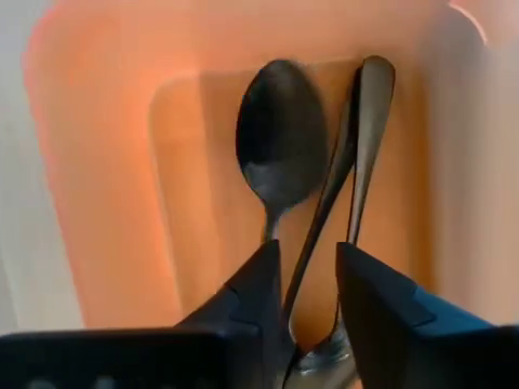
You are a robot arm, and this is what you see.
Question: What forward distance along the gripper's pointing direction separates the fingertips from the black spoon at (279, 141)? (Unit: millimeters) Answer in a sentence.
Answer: Depth-wise, along the approach, the black spoon at (279, 141) lies in front of the fingers by 35 millimeters.

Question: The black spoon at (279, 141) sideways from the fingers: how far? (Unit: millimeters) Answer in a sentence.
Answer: The lateral offset of the black spoon at (279, 141) from the gripper fingertips is 12 millimeters left.

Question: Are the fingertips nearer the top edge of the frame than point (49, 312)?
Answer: Yes.

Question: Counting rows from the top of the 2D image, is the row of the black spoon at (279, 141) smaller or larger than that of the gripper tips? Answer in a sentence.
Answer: The row number is smaller for the black spoon at (279, 141).

